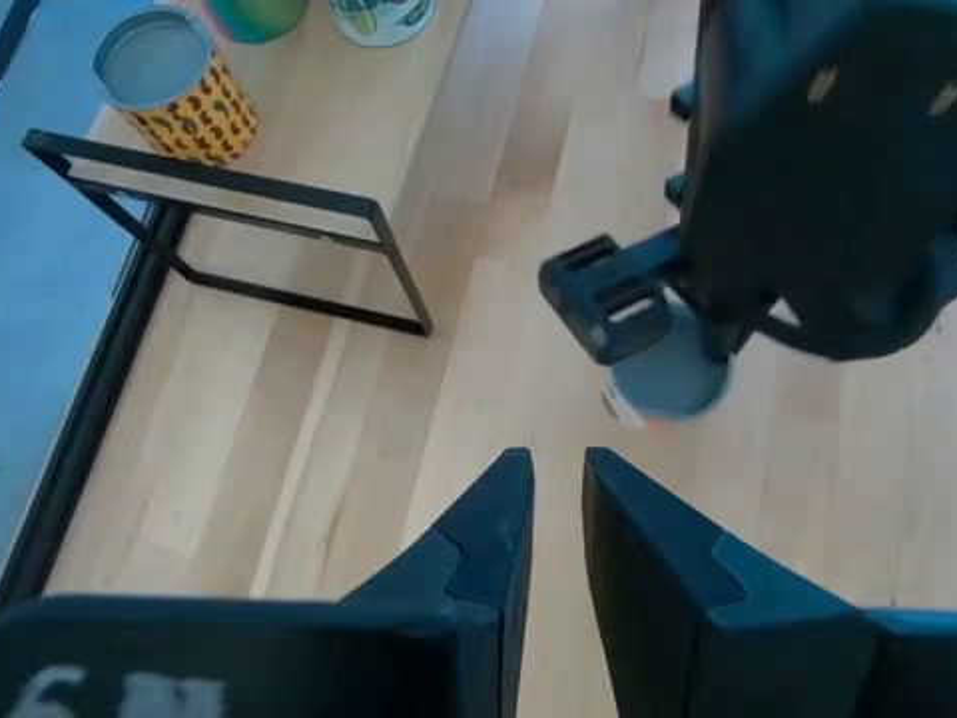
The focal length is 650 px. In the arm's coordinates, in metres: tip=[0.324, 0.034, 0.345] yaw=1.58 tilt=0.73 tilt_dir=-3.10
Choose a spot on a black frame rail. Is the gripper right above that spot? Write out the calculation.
Black frame rail: pixel (56, 148)
Spot straight below the gripper: (528, 588)
Error right in the image ~ -0.251 m
Error up in the image ~ 0.215 m
Image right, in the arm's axes = (cos(yaw), sin(yaw)) = (cos(1.58), sin(1.58)) = (-0.009, 1.000)
Image up, in the arm's axes = (-sin(yaw), cos(yaw)) = (-1.000, -0.009)
Move = error right * image right + error up * image up = -0.251 * (-0.009, 1.000) + 0.215 * (-1.000, -0.009) = (-0.213, -0.253) m
Goal = tip + move = (0.324, 0.034) + (-0.213, -0.253) = (0.111, -0.219) m
Distance to move = sqrt((-0.213)**2 + (-0.253)**2) = 0.331 m
Lined up (within 0.02 m)? 0.331 >= 0.02, so no
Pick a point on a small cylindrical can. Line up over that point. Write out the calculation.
Small cylindrical can: pixel (166, 80)
Spot straight below the gripper: (528, 588)
Error right in the image ~ -0.180 m
Error up in the image ~ 0.232 m
Image right, in the arm's axes = (cos(yaw), sin(yaw)) = (cos(1.58), sin(1.58)) = (-0.009, 1.000)
Image up, in the arm's axes = (-sin(yaw), cos(yaw)) = (-1.000, -0.009)
Move = error right * image right + error up * image up = -0.180 * (-0.009, 1.000) + 0.232 * (-1.000, -0.009) = (-0.230, -0.182) m
Goal = tip + move = (0.324, 0.034) + (-0.230, -0.182) = (0.094, -0.148) m
Distance to move = sqrt((-0.230)**2 + (-0.182)**2) = 0.293 m
Lined up already (within 0.02 m)? 0.293 >= 0.02, so no
